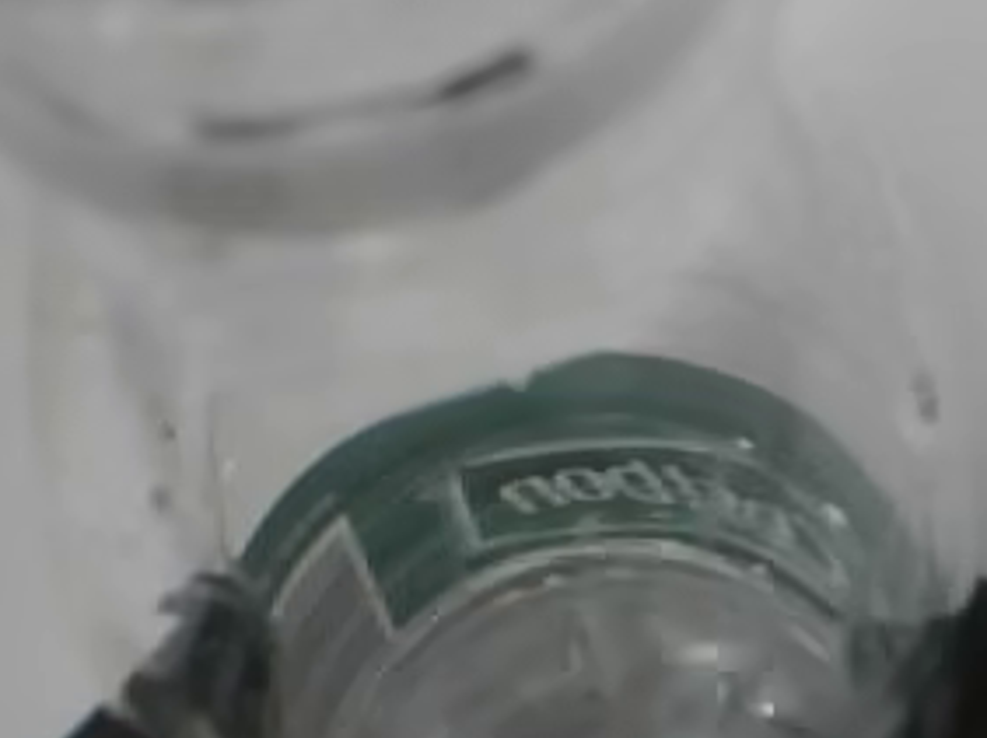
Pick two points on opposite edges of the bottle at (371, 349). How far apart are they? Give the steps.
True size ≈ 12.7 cm
Endpoints: (44, 446), (887, 198)
Size in the image = √((887 − 44)² + (446 − 198)²) = 879 px
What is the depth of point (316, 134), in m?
0.273
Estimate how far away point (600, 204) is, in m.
0.266
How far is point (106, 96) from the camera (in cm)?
27.8
